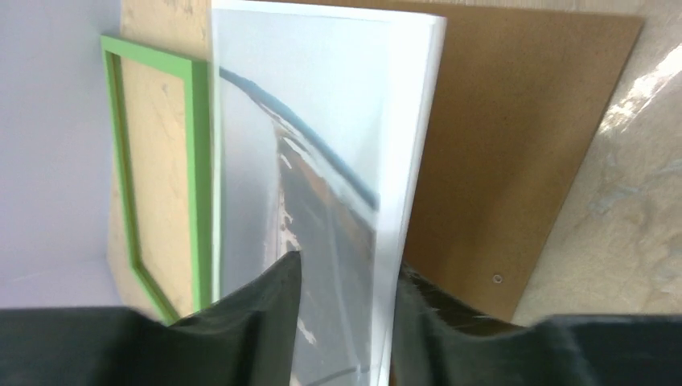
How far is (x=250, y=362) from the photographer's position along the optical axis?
0.067 meters

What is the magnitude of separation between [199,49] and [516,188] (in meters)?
0.332

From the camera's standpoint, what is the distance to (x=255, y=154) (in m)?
0.291

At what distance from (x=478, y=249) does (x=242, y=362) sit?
0.472 feet

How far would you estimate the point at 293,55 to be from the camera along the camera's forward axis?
0.751 feet

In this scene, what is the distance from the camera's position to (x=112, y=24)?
1.716ft

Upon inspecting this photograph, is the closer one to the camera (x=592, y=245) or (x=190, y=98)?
(x=592, y=245)

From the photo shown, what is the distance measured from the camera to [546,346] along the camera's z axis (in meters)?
0.034

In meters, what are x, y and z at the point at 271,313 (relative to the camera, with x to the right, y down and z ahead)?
(-0.018, 0.028, 0.084)

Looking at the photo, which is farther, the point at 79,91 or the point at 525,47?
the point at 79,91

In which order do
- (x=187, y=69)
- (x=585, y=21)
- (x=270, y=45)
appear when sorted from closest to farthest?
(x=585, y=21) < (x=270, y=45) < (x=187, y=69)

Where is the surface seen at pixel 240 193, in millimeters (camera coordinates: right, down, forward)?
(-103, -4, 333)

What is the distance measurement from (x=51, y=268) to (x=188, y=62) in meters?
0.916

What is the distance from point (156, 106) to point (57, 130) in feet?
0.966

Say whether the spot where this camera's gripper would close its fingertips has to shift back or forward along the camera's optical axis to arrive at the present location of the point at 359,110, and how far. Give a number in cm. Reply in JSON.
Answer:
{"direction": "forward", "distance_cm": 3.7}

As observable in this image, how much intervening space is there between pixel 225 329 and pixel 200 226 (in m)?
0.368

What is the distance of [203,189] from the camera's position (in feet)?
1.265

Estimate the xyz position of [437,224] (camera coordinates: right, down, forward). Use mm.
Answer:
(50, 15, 192)

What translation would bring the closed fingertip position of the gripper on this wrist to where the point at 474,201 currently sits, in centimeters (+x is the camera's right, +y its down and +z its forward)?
(6.5, -2.4, 2.6)

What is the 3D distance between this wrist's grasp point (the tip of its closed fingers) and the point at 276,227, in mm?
143

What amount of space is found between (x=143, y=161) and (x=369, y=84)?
0.512 m

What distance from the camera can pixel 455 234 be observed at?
0.185 meters

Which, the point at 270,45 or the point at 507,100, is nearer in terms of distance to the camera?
the point at 507,100

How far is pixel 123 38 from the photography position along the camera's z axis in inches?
20.25

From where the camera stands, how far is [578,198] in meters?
0.144

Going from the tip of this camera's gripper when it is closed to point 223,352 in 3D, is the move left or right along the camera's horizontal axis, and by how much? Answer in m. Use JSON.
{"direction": "left", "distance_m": 0.017}

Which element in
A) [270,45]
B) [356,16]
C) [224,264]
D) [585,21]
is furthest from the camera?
[224,264]
